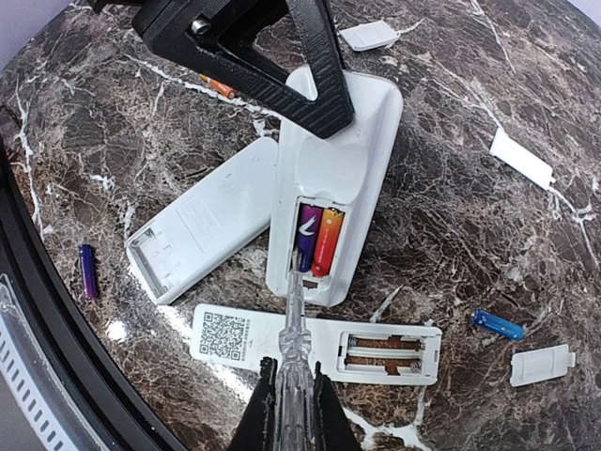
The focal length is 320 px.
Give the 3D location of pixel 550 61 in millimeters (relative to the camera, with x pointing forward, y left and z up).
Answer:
(240, -284, 180)

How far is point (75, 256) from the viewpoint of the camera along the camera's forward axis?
0.730 feet

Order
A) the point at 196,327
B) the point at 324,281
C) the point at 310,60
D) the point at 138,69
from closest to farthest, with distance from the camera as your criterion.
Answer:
the point at 310,60 → the point at 324,281 → the point at 196,327 → the point at 138,69

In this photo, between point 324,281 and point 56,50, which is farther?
point 56,50

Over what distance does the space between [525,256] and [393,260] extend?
0.105m

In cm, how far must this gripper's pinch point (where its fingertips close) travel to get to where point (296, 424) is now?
2.8

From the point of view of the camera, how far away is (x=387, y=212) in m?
0.211

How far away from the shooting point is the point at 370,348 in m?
0.178

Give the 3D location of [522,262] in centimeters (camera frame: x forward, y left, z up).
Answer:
(19.1, -16.8, -2.6)

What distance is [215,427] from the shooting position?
0.180 m

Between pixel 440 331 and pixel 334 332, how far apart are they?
6.3cm

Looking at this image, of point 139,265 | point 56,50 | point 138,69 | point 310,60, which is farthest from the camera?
point 56,50

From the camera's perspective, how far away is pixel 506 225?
0.200 metres

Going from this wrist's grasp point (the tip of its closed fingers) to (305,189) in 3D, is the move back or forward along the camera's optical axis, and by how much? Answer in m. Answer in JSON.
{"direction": "forward", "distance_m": 0.045}

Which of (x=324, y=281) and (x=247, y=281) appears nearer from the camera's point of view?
(x=324, y=281)

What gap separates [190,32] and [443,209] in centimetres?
19.0

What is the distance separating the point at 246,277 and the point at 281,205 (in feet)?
0.256

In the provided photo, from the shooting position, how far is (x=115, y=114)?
259mm

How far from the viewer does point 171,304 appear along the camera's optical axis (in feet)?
0.676

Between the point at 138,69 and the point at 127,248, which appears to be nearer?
the point at 127,248

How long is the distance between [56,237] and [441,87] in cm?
35.6

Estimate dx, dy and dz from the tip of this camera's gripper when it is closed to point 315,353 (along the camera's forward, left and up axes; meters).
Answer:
(0.077, -0.013, -0.020)

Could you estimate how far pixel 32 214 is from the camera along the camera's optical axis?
9.41 inches

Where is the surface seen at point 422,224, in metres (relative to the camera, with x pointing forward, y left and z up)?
(0.206, -0.089, 0.001)

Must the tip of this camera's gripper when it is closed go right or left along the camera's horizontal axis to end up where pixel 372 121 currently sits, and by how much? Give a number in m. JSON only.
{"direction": "right", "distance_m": 0.031}

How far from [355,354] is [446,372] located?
0.216 ft

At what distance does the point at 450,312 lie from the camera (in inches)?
7.42
